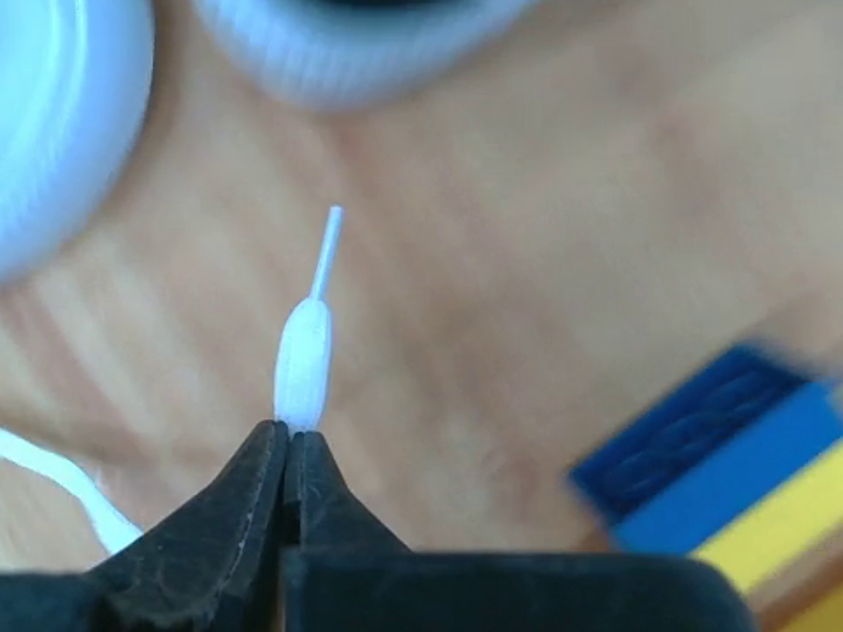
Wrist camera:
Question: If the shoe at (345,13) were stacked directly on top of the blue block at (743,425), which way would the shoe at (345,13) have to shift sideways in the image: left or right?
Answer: Right.

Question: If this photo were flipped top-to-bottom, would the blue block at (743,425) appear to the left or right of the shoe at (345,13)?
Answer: Right.

